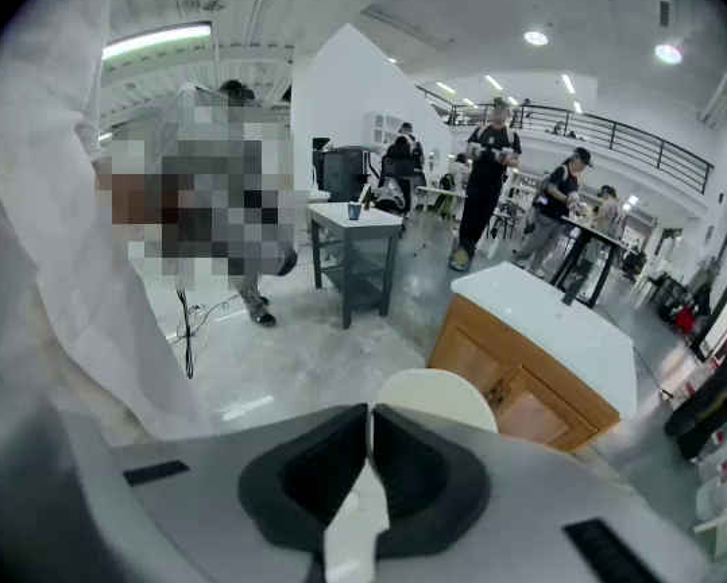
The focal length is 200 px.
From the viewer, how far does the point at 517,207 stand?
10.648 feet

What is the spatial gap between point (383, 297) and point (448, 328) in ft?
2.939

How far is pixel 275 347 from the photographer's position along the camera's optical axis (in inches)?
50.34

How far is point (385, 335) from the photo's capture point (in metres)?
1.429

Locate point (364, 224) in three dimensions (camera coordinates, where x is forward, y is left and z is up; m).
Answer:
(1.112, -0.006, 0.374)

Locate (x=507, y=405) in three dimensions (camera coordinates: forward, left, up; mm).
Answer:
(498, -454, -357)

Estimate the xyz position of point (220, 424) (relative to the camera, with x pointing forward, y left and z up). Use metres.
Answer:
(0.807, 0.746, -0.670)

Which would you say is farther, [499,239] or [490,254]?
[499,239]

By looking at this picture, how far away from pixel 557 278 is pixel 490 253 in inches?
41.59

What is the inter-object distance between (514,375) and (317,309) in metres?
1.417

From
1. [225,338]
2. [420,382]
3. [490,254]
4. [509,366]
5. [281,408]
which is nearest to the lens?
[420,382]

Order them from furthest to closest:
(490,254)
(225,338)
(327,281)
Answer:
(490,254)
(327,281)
(225,338)

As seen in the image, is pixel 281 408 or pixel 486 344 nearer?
pixel 486 344

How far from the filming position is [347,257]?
116.5cm

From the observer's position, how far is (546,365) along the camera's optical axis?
380 mm

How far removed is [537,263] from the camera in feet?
5.905

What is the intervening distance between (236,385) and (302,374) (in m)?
0.399

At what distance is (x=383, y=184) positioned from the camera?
2502 mm

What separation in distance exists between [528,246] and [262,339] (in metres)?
2.701

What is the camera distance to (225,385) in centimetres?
99.7

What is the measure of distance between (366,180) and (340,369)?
92.79 inches

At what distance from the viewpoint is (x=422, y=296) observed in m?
1.573

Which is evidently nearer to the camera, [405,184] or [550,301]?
[550,301]
